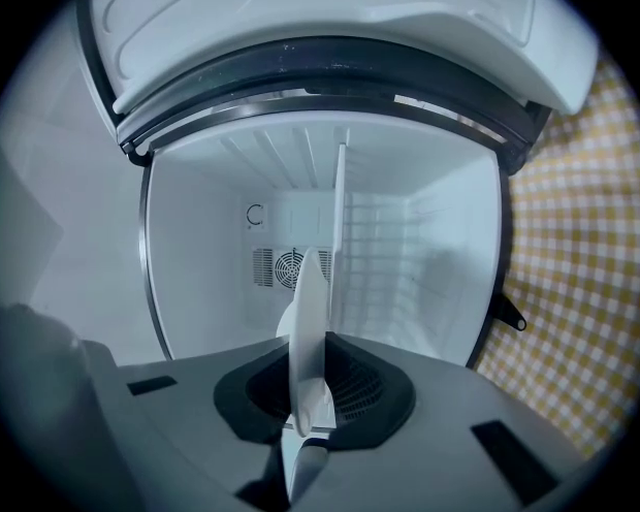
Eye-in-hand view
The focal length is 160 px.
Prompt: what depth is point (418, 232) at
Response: ~0.271 meters

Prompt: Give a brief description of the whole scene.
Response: A wide-angle view looks into an open, empty white cooler or small fridge with a divider and vents inside. A yellow and white checked cloth lies to the right, and grey gripper parts fill the bottom of the view.

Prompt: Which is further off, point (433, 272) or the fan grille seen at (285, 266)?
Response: the fan grille seen at (285, 266)

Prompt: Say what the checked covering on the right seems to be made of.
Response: It seems to be made of fabric.

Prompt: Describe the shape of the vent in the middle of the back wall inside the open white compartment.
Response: It is round, with slots arranged in rings.

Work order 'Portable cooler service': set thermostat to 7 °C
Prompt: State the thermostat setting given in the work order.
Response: The thermostat should be set to 7 °C.

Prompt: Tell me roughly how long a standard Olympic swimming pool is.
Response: 50 metres

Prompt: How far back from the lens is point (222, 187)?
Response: ~0.252 meters

